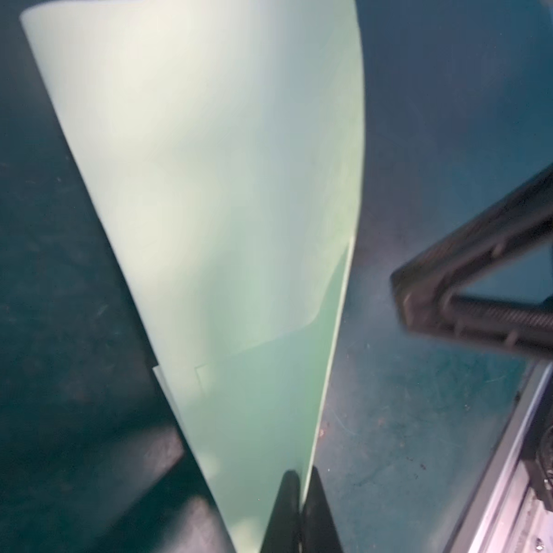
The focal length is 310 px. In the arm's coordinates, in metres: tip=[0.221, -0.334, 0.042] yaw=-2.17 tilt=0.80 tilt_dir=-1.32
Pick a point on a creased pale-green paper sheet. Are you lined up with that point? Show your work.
Creased pale-green paper sheet: at (208, 97)
Spot straight below the gripper: (250, 437)
Error right in the image ≈ -0.024 m
Error up in the image ≈ 0.115 m
Image right, in the arm's axes = (cos(yaw), sin(yaw)) = (cos(-2.17), sin(-2.17)) = (-0.564, -0.826)
Image up, in the arm's axes = (-sin(yaw), cos(yaw)) = (0.826, -0.564)
Move = error right × image right + error up × image up = -0.024 × (-0.564, -0.826) + 0.115 × (0.826, -0.564) = (0.109, -0.045) m
Target = tip + move = (0.221, -0.334) + (0.109, -0.045) = (0.330, -0.379) m
Distance to move = √(0.109² + (-0.045)²) = 0.118 m
Lined up (within 0.02 m)? 0.118 ≥ 0.02, so no
